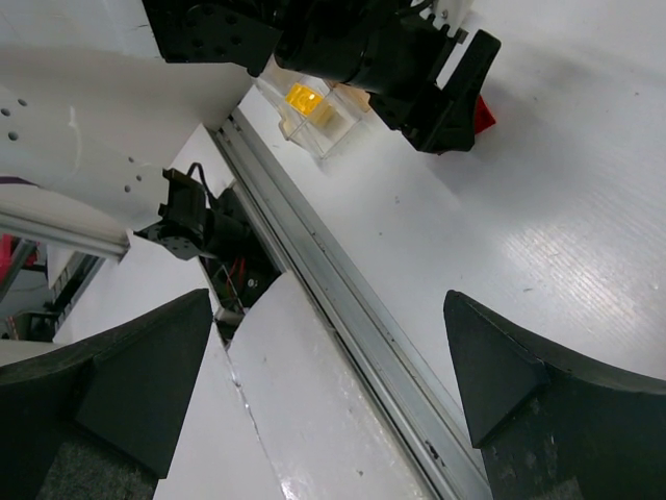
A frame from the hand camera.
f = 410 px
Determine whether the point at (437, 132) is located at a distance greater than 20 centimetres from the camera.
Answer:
Yes.
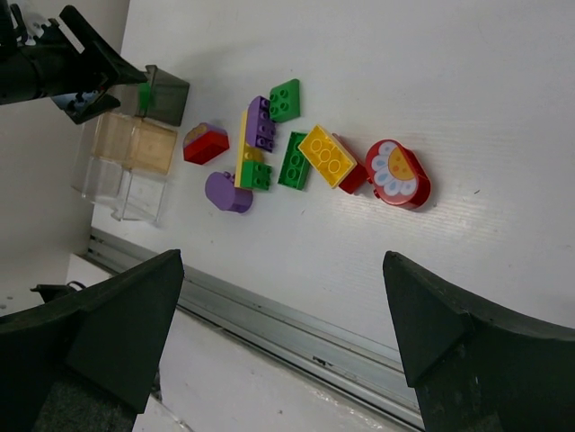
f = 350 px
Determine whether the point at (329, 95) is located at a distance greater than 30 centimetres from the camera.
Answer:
Yes.
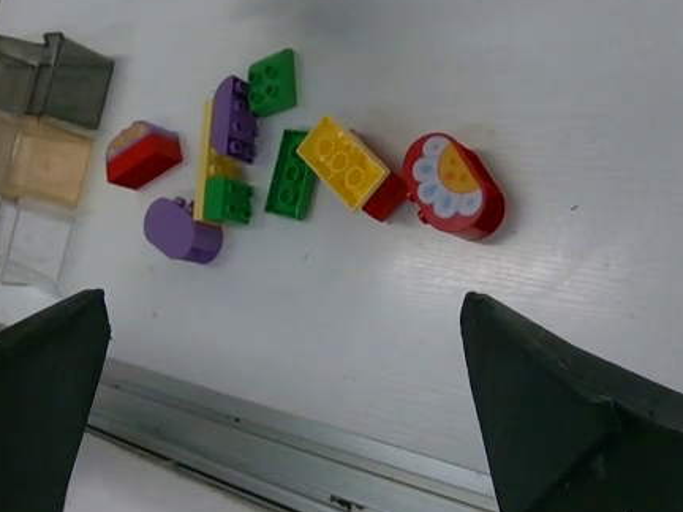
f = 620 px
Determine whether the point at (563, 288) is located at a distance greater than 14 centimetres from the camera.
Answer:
Yes.
